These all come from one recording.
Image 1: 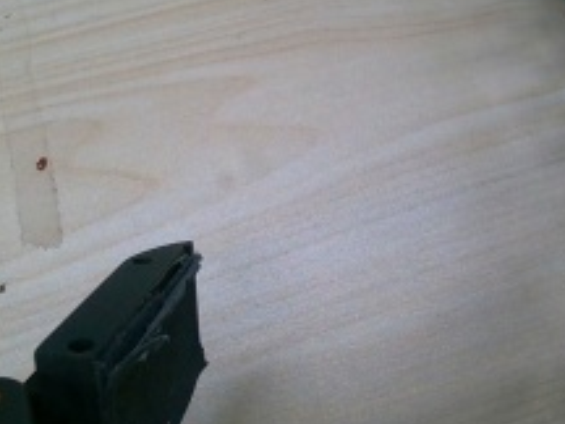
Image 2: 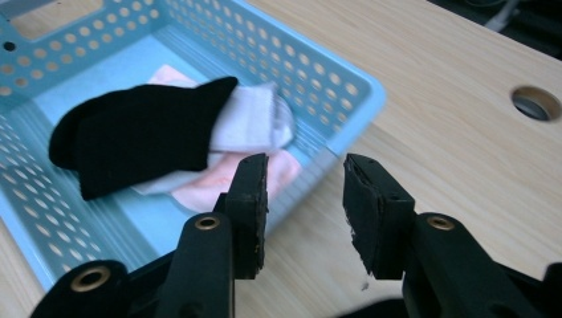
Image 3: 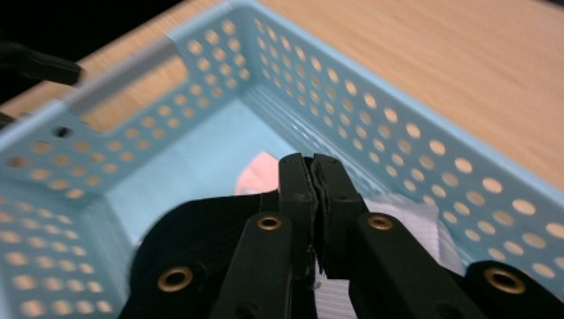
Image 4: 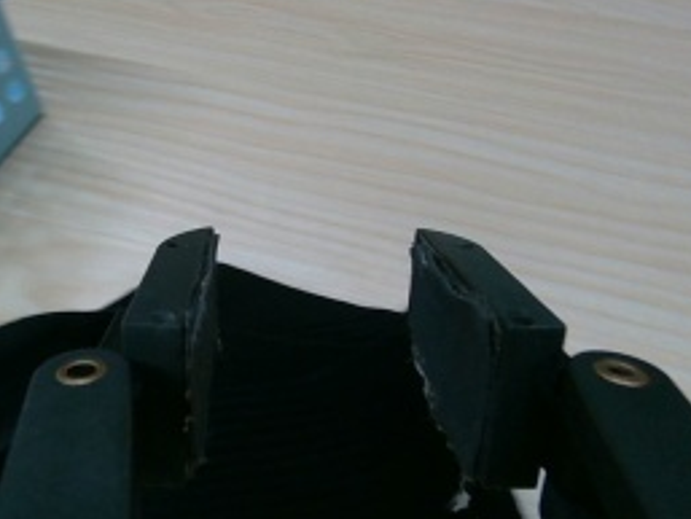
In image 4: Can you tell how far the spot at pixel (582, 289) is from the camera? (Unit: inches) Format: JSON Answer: {"estimate_in": 8.3}
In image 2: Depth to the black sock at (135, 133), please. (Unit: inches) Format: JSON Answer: {"estimate_in": 9.1}
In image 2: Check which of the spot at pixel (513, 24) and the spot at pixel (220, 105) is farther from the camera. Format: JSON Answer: {"estimate": "spot at pixel (513, 24)"}
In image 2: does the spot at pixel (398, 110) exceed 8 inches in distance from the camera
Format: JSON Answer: {"estimate": true}
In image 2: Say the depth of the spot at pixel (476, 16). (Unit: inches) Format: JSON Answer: {"estimate_in": 54.5}
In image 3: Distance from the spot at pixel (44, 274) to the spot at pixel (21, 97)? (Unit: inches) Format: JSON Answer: {"estimate_in": 10.0}
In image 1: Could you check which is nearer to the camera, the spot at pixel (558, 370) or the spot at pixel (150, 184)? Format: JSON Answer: {"estimate": "spot at pixel (558, 370)"}
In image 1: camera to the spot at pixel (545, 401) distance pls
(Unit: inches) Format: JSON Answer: {"estimate_in": 4.6}
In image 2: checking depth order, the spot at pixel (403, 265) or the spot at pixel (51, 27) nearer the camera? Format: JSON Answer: {"estimate": "spot at pixel (403, 265)"}
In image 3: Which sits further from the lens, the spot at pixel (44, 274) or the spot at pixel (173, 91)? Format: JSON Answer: {"estimate": "spot at pixel (173, 91)"}
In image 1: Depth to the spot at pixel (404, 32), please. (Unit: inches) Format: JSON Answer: {"estimate_in": 6.6}
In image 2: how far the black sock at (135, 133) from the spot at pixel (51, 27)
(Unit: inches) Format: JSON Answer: {"estimate_in": 10.0}
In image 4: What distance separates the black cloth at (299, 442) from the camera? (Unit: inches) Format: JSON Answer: {"estimate_in": 6.6}
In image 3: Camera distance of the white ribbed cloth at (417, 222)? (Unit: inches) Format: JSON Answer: {"estimate_in": 6.7}
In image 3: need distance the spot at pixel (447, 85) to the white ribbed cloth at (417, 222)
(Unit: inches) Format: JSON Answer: {"estimate_in": 5.9}
